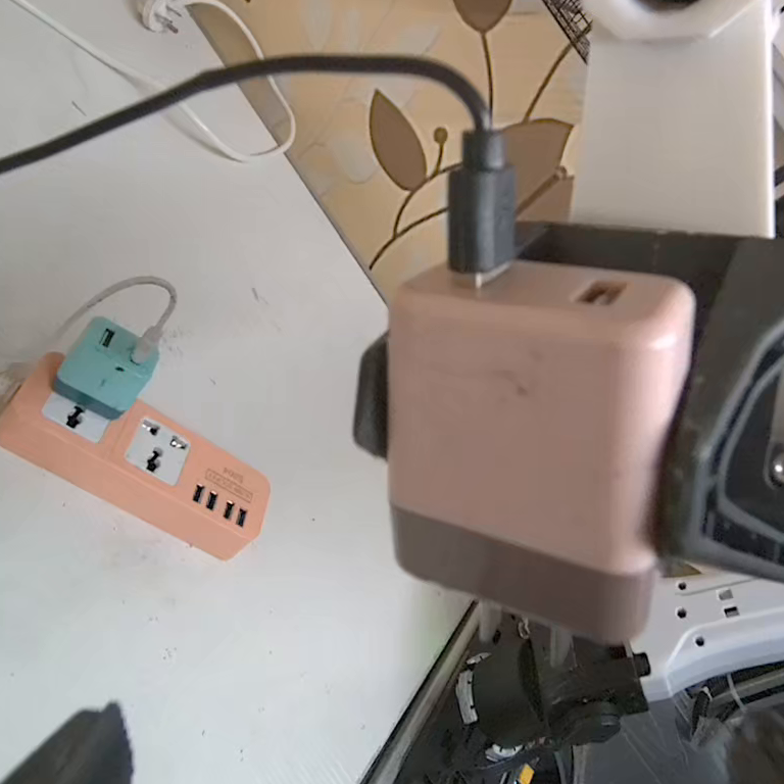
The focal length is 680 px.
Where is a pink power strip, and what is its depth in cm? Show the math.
Location: (140, 460)
Endpoints: (17, 392), (260, 532)
Size in pixels = √((260 − 17)² + (532 − 392)²) = 280 px
Physical size ≈ 15.8 cm
Distance from the camera = focal length × physical size ÷ size in pixels = 680 × 15.8 ÷ 280 = 38.4 cm
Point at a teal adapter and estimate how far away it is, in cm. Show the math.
Location: (106, 372)
Endpoints: (84, 407), (128, 330)
Size in pixels = √((128 − 84)² + (407 − 330)²) = 89 px
Physical size ≈ 4.8 cm
Distance from the camera = focal length × physical size ÷ size in pixels = 680 × 4.8 ÷ 89 = 36.7 cm
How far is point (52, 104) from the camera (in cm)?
53.6
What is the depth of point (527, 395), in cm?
9.5
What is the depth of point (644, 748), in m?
0.66
